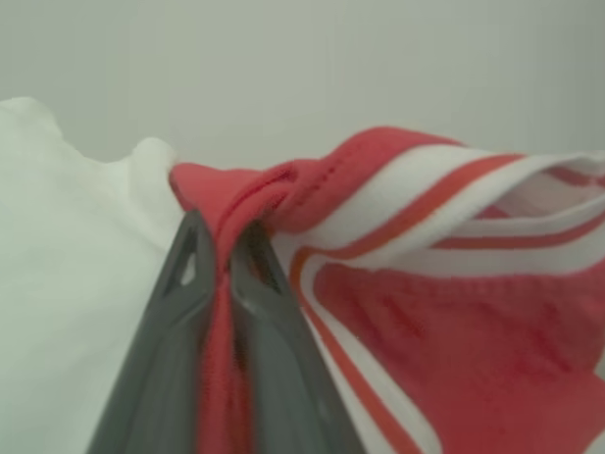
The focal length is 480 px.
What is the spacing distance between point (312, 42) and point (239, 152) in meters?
0.127

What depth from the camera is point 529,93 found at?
1.950ft

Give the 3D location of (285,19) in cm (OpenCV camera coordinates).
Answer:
(-1.4, -19.3, 43.8)

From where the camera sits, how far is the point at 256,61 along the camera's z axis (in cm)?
43.1

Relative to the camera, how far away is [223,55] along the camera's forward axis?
1.362 ft

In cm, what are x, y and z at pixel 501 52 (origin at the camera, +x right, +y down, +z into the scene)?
(21.6, -19.3, 56.4)

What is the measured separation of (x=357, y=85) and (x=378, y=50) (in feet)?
0.141

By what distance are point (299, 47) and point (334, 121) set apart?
0.080 m

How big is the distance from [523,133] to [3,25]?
55.4 centimetres

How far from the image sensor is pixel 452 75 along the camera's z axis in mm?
537

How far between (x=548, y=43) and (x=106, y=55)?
501mm

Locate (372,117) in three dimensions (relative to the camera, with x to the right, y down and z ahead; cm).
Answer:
(6.8, -11.1, 49.9)

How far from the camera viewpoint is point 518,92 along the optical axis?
0.585m

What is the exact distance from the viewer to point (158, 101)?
0.395 metres

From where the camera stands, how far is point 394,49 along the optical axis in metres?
0.498

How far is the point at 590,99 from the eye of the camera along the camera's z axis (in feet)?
2.110

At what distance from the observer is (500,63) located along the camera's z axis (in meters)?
0.566

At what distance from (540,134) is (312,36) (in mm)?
314
